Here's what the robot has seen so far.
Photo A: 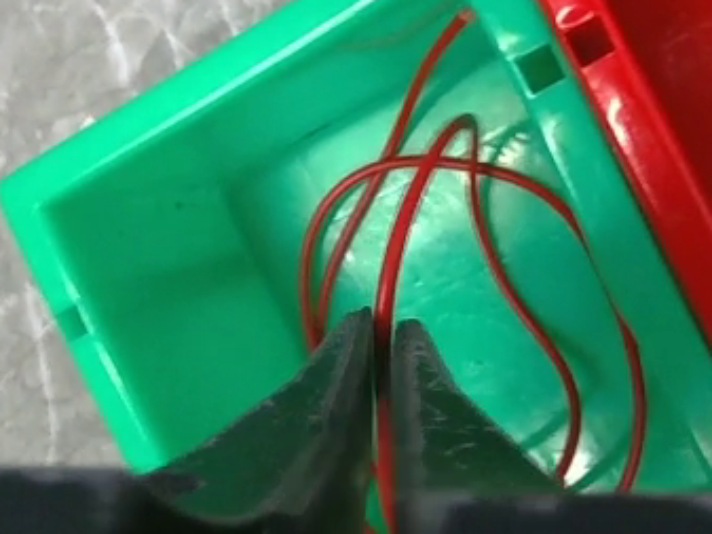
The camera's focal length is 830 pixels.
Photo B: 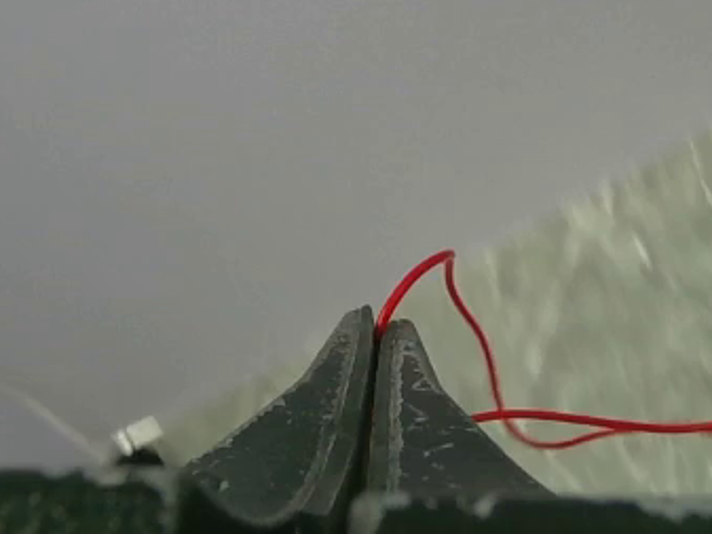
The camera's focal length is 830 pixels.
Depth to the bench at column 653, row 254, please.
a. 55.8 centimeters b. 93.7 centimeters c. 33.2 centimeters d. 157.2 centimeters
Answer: a. 55.8 centimeters
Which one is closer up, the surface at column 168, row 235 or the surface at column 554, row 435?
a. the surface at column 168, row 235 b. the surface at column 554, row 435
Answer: b. the surface at column 554, row 435
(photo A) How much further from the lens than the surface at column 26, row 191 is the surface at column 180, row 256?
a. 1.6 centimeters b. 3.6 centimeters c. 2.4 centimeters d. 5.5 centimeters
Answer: b. 3.6 centimeters
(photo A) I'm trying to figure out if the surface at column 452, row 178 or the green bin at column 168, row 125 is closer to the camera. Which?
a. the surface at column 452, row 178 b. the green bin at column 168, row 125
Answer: b. the green bin at column 168, row 125
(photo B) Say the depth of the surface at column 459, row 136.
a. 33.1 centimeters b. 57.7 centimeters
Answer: b. 57.7 centimeters
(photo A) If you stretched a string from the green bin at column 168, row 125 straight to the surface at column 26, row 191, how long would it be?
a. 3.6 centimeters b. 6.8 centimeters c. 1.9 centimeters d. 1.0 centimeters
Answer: a. 3.6 centimeters
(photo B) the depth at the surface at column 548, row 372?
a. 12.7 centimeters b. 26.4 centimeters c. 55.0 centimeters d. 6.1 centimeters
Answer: c. 55.0 centimeters
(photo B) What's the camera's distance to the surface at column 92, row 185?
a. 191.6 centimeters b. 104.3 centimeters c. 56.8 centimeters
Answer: c. 56.8 centimeters
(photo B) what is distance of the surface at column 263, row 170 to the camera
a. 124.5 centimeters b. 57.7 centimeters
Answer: b. 57.7 centimeters
